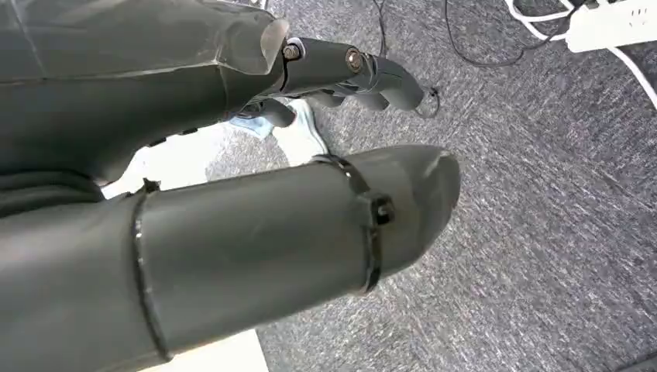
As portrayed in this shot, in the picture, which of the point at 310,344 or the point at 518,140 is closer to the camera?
the point at 518,140

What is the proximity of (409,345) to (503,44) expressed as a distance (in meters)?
0.650

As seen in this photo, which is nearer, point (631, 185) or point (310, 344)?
point (631, 185)

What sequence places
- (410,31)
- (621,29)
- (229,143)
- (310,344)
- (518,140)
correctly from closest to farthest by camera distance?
(621,29), (518,140), (410,31), (310,344), (229,143)

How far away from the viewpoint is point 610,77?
497 mm

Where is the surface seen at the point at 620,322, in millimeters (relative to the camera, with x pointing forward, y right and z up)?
(476, 419, -191)

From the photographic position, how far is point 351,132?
0.944 meters

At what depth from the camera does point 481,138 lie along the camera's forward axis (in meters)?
0.648

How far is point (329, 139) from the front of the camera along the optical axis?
101.7 cm

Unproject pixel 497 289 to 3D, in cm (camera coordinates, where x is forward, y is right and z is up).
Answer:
(61.0, 31.1, -18.5)

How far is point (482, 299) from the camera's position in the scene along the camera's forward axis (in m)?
0.631

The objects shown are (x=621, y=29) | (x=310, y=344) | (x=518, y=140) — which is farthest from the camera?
(x=310, y=344)

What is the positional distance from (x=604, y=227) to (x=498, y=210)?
15.7cm

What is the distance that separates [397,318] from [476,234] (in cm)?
28.6

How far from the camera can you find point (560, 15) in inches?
21.45

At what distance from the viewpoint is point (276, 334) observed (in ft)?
3.818

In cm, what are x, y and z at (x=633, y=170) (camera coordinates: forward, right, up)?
(47.2, 43.4, 2.4)

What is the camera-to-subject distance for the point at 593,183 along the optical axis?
50.7cm

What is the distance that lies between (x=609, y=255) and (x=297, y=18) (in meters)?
1.122

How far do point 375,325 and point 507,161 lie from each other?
49.6 cm

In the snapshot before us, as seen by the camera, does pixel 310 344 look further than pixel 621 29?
Yes

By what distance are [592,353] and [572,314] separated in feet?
0.184

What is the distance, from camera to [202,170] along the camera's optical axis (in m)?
1.830
